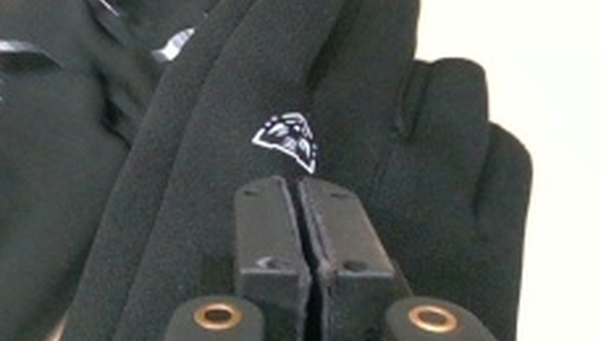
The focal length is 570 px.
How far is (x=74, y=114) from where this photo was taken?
6.66 inches

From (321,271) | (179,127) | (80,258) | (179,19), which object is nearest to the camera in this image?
(321,271)

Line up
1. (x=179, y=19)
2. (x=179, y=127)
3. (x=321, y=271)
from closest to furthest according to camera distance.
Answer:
(x=321, y=271) < (x=179, y=127) < (x=179, y=19)

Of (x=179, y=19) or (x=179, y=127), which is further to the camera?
(x=179, y=19)

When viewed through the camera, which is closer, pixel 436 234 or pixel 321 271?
pixel 321 271

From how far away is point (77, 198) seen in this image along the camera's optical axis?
157 mm

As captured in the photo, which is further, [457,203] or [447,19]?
[447,19]

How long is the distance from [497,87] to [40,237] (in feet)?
0.477

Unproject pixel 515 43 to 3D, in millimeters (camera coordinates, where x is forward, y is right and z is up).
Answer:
(196, 69, 41)

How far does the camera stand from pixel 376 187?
0.458 feet

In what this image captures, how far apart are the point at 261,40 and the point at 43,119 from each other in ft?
0.266

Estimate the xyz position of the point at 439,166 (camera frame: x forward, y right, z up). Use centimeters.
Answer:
(14.4, 3.3, 0.1)

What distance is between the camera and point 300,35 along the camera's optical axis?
0.135 metres

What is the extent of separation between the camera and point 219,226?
111mm

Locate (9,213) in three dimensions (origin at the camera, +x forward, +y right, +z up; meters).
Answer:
(0.154, -0.083, -0.012)

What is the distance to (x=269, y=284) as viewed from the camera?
7.5 centimetres

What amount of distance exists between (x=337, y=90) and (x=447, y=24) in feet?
0.217

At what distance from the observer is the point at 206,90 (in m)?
0.124

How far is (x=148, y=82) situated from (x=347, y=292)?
0.121 metres

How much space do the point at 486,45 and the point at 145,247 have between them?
0.135 meters

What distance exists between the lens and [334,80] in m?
0.157

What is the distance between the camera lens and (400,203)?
13.8 centimetres

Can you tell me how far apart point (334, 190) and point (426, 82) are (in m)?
0.080
